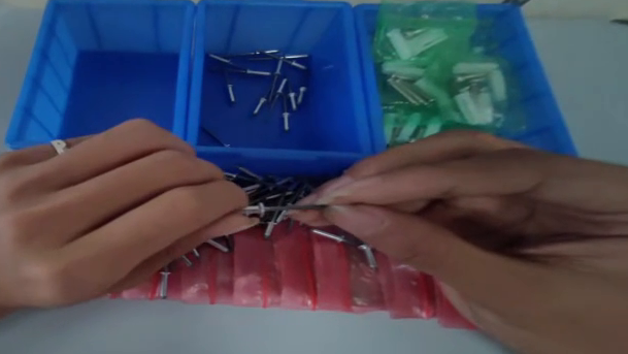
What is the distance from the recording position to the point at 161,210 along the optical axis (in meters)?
0.088

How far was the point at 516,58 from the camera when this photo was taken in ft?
0.885

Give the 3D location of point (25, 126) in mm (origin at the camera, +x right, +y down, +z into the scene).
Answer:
(-149, -41, 137)

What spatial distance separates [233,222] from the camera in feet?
0.361

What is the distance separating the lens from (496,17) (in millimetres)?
286

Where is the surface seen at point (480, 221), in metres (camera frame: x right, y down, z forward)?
(0.060, 0.025, 0.170)

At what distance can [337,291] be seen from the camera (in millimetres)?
195

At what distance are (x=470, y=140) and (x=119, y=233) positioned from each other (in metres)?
0.121

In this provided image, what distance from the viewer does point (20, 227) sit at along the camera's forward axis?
0.066 metres

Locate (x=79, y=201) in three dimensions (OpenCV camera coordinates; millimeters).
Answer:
(-63, 8, 76)

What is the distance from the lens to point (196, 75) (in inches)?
7.34

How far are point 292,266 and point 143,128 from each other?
136 millimetres

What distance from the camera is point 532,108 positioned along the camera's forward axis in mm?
254

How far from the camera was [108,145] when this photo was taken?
0.091 m
